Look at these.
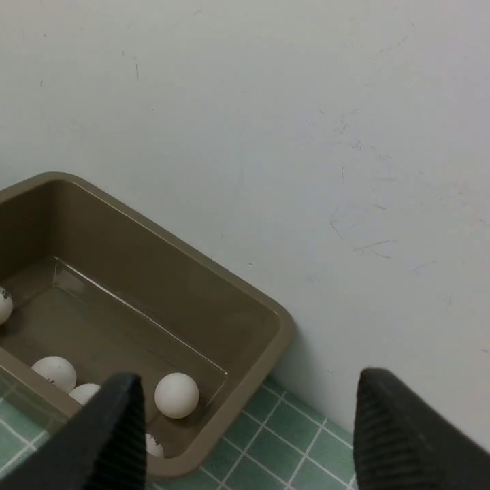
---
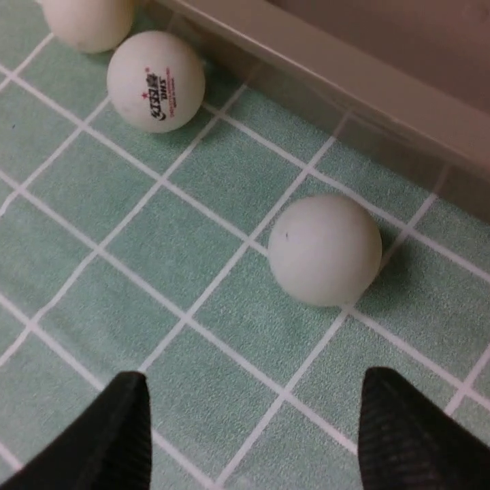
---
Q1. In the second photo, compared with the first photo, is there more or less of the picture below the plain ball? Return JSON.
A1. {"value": "more"}

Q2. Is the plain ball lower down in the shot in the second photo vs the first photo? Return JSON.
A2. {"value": "no"}

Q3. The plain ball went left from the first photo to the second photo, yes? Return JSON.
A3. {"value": "no"}

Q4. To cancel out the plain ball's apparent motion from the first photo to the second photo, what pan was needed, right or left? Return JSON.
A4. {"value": "right"}

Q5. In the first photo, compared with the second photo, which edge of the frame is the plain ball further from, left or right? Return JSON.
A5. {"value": "right"}

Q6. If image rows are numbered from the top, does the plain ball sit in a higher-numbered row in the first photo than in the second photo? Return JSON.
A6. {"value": "yes"}

